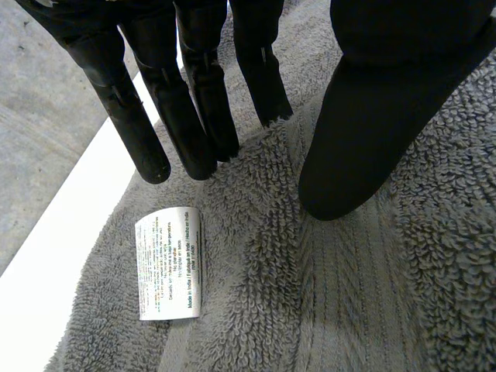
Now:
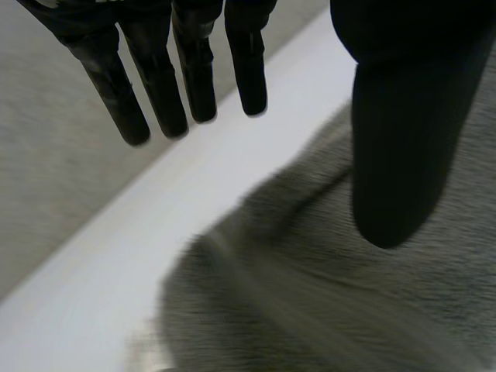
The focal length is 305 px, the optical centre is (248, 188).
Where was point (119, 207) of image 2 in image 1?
[9, 286]
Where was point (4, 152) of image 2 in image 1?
out of view
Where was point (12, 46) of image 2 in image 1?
out of view
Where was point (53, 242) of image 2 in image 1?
out of view
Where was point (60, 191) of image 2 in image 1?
out of view
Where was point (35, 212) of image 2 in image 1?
out of view
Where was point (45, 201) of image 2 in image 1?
out of view
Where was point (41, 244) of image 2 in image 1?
out of view
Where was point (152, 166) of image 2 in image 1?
[42, 218]
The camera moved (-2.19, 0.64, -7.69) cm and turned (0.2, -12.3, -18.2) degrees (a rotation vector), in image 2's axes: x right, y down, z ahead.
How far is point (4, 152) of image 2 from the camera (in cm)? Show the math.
Same point in image 1: out of view, so can't triangulate
Estimated depth ≈ 47.7 cm
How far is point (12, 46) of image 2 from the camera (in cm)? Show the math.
Same point in image 1: out of view, so can't triangulate
Estimated depth ≈ 46.3 cm
